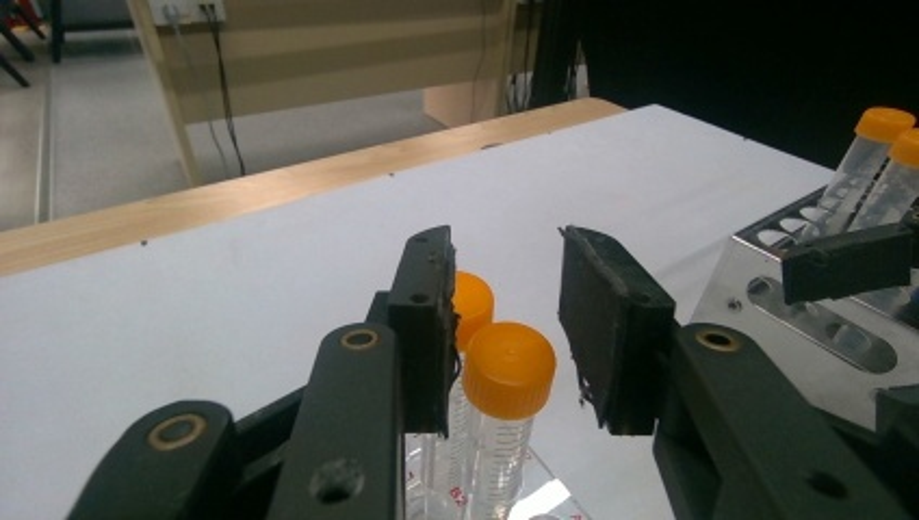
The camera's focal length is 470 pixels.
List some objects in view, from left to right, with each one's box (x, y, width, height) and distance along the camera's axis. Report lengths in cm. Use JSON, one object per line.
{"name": "plastic tube with orange cap", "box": [407, 271, 87, 249], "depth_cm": 14.2}
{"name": "plastic tube with orange cap", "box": [462, 321, 93, 199], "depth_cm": 10.3}
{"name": "plastic tube with orange cap", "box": [800, 106, 117, 137], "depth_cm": 23.5}

